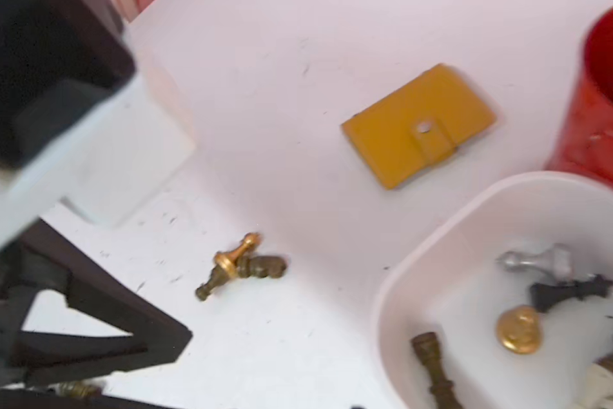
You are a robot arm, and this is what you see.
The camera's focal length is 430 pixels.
The longest measurement of the yellow wallet is around 10.8 centimeters.
